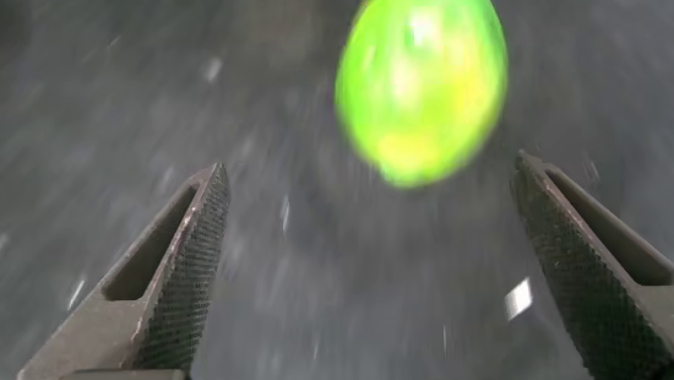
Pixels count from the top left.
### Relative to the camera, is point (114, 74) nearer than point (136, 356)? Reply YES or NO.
NO.

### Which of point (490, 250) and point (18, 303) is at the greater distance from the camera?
point (490, 250)

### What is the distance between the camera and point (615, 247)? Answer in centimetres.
8.2

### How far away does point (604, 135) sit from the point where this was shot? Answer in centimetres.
23.0

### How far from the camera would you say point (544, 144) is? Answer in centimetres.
22.2

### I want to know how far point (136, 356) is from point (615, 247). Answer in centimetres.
9.5

